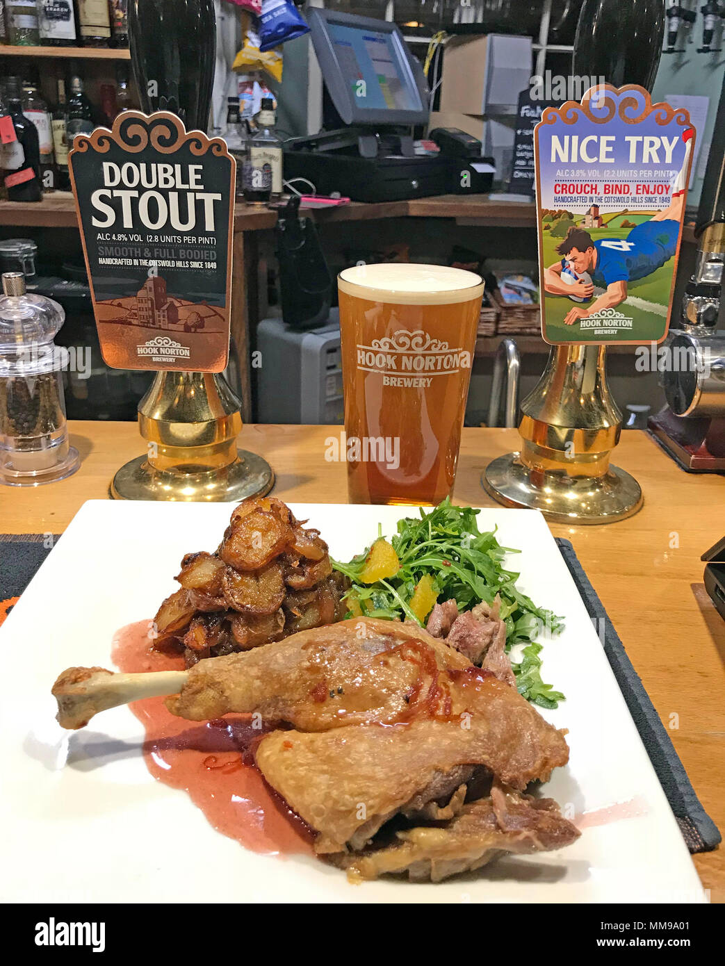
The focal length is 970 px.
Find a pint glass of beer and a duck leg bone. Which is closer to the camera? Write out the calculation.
Pint glass of beer: at (405, 377), depth ≈ 55.9 cm
Duck leg bone: at (108, 691), depth ≈ 43.0 cm
Compare the depths: 43.0 < 55.9
Answer: duck leg bone
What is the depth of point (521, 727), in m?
0.42
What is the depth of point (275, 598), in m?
0.49
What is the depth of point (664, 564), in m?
0.56
